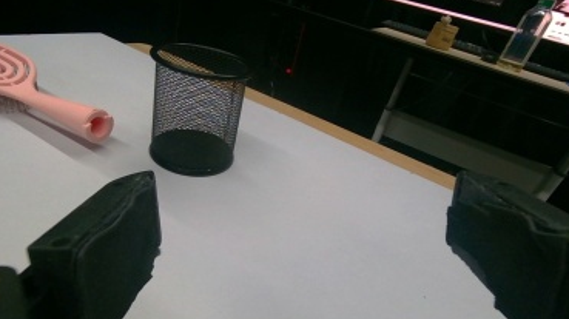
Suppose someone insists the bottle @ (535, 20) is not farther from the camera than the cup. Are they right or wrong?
wrong

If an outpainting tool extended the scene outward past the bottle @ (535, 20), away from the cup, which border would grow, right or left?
right

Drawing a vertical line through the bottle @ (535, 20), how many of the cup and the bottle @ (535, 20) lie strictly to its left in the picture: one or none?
one

